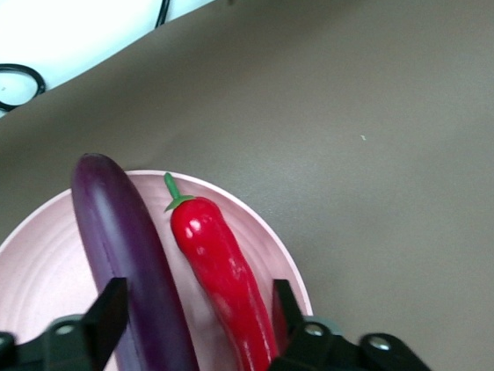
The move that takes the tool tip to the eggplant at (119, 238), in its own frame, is 3.8 centimeters left, 2.6 centimeters up and 0.1 centimeters forward.
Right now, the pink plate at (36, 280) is 11.5 centimeters from the gripper tips.
